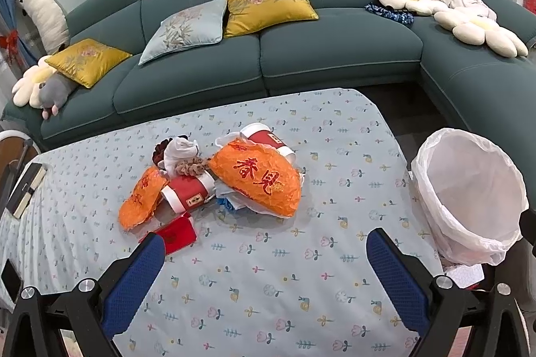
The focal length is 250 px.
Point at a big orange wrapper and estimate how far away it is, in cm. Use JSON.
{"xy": [250, 167], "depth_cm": 36.2}
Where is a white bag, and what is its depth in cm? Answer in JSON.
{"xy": [471, 189], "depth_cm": 41.5}
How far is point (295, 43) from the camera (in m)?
0.891
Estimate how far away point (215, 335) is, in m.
0.269
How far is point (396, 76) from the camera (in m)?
0.920
